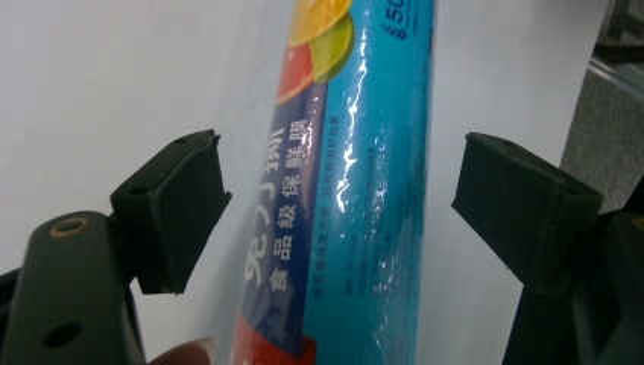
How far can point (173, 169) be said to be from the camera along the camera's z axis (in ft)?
0.261

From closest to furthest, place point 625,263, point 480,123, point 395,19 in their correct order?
point 625,263
point 395,19
point 480,123

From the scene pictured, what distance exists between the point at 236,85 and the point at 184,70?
0.077ft

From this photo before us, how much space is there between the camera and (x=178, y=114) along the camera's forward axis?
143 mm

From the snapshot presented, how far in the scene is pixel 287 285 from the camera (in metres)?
0.088

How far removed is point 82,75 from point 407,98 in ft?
0.441

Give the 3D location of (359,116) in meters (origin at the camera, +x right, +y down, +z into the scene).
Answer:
(0.010, -0.019, 0.093)

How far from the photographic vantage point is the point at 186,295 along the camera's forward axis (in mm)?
129

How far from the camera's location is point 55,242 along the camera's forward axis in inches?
2.55

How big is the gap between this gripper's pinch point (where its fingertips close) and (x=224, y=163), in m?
0.059

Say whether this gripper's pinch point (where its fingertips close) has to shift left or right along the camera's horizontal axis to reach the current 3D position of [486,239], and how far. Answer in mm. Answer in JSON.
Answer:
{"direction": "right", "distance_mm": 42}

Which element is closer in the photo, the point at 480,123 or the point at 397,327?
the point at 397,327

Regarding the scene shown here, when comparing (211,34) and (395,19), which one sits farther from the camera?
(211,34)

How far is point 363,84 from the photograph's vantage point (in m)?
0.095

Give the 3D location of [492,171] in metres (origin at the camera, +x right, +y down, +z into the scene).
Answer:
(0.047, -0.003, 0.090)

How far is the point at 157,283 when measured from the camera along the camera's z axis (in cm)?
7.9

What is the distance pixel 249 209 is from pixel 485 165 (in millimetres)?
92

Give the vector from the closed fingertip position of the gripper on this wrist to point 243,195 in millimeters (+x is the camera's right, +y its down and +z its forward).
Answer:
(-38, 10, 33)

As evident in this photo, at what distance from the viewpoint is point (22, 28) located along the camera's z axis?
0.138 meters

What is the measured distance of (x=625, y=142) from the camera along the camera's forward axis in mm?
932

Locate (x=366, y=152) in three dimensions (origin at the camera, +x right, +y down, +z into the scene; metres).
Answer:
(0.012, -0.008, 0.092)

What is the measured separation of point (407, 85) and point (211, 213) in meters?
0.070

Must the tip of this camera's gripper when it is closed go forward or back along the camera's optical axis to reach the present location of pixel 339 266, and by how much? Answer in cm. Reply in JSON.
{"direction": "back", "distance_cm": 2.1}

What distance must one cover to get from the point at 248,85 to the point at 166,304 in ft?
0.323

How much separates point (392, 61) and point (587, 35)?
0.581 ft

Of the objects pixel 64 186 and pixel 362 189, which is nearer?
pixel 362 189

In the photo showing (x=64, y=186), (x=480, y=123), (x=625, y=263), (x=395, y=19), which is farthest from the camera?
(x=480, y=123)
